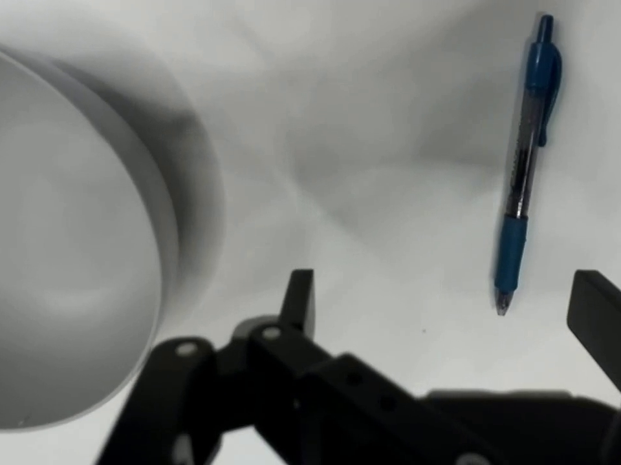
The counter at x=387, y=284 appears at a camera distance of 25 cm.
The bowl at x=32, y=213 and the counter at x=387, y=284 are 19 cm apart.
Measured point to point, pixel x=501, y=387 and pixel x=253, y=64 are 22 cm apart.
